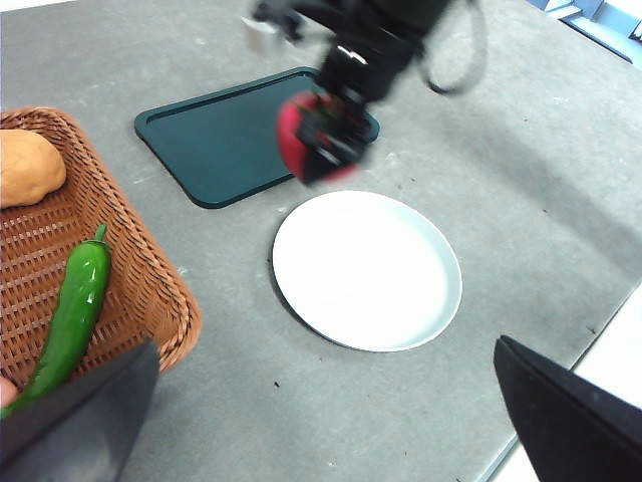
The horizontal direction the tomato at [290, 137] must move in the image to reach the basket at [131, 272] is left.
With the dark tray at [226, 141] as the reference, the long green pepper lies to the left in the picture.
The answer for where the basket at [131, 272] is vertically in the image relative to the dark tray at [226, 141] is down.
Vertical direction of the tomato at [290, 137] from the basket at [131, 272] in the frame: up
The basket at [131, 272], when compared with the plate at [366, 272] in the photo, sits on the left.
